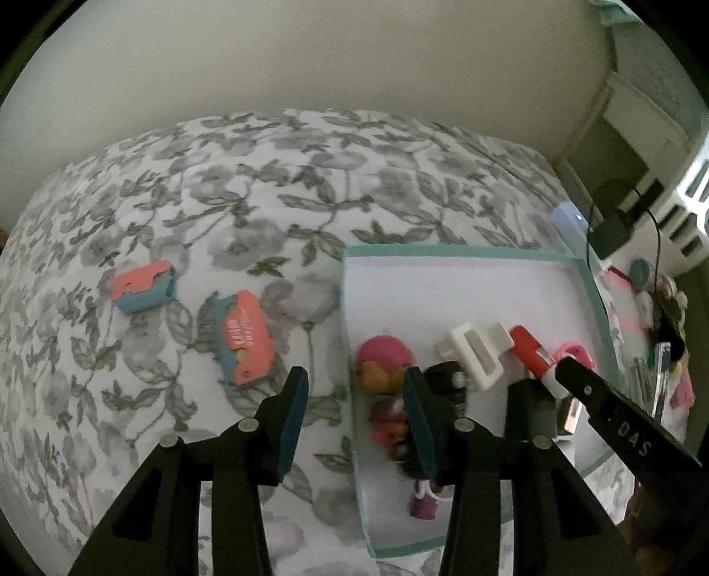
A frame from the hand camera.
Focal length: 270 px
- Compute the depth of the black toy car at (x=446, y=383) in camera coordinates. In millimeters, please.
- Estimated at 134 mm.
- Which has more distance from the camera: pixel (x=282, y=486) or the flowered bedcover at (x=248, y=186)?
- The flowered bedcover at (x=248, y=186) is farther.
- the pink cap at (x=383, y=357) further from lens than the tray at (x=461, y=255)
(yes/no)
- No
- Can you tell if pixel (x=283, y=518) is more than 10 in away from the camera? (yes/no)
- No
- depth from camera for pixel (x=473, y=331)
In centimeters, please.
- I'd estimate 18.8 cm.
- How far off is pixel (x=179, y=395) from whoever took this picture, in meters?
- Maybe 0.174 m.
